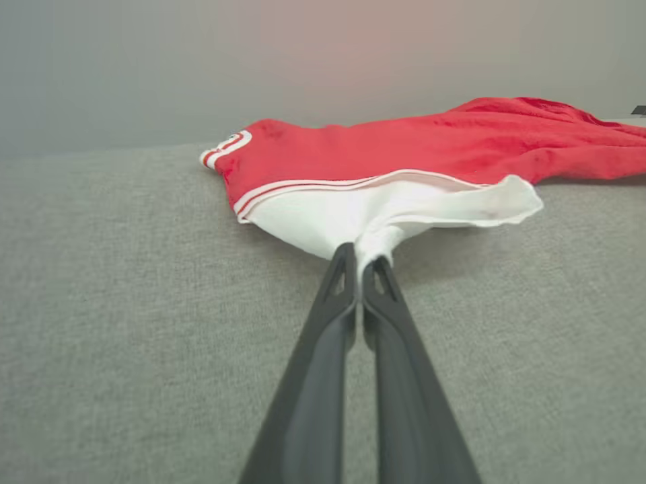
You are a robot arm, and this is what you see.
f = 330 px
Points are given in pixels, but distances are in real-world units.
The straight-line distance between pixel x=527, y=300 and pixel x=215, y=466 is 162 mm.
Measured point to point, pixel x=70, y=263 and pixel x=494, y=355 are 212 mm apart.
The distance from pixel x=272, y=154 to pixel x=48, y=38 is 362 mm.
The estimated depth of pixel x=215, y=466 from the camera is 117 mm.
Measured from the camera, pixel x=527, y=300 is 167 mm away.
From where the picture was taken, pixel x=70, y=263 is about 172 mm away.
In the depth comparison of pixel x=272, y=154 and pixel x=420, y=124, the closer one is pixel x=272, y=154.
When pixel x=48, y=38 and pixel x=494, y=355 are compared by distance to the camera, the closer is pixel x=494, y=355.
